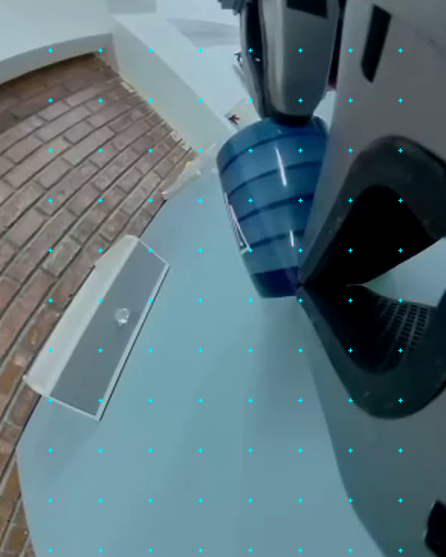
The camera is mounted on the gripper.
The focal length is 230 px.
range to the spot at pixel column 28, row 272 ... 0.424 m
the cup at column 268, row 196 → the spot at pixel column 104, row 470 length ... 0.254 m
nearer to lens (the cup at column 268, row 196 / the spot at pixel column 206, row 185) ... The cup at column 268, row 196
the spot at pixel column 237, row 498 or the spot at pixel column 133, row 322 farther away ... The spot at pixel column 133, row 322
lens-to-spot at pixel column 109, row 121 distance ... 0.678 m
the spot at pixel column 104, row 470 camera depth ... 0.152 m
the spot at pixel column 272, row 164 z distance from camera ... 0.110 m
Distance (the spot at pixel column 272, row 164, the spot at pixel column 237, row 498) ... 0.175 m
